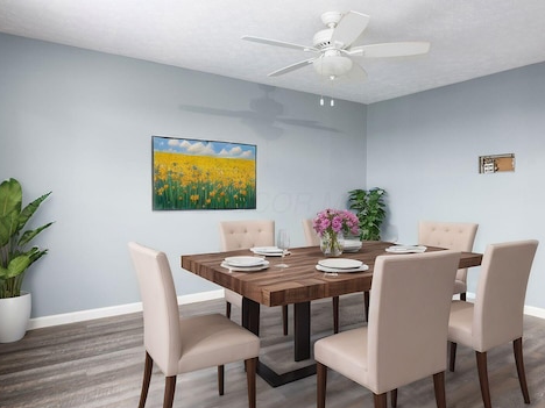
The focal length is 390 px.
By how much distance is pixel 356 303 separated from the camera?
4084mm

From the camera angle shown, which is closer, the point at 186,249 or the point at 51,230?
the point at 51,230

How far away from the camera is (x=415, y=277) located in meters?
1.57

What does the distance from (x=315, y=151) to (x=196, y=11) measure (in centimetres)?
268

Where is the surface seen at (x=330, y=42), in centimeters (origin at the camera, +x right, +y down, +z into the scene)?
(39, -108, 260)

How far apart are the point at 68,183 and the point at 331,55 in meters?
2.62

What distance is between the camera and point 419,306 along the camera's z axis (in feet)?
5.35

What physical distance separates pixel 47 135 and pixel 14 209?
2.48 feet

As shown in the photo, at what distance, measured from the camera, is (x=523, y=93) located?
3845 mm

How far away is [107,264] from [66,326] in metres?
0.61

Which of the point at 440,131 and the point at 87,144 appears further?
the point at 440,131

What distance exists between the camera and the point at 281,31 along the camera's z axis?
3185 millimetres

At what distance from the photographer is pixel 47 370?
2743mm

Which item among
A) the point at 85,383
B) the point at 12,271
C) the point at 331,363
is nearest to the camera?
the point at 331,363

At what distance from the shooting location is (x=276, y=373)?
8.26 feet

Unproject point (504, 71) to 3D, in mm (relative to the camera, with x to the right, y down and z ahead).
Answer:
(2479, -1416, 4001)

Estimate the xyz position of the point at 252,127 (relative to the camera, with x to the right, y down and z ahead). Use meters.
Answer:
(-0.23, -0.91, 4.71)

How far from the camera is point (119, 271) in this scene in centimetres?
394

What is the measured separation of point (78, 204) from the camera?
377cm

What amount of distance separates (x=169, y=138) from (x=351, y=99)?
8.68ft

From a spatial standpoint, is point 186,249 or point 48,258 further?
point 186,249

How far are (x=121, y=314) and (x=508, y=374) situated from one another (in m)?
3.32

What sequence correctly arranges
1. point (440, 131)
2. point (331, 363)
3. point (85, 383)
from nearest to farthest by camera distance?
point (331, 363) → point (85, 383) → point (440, 131)
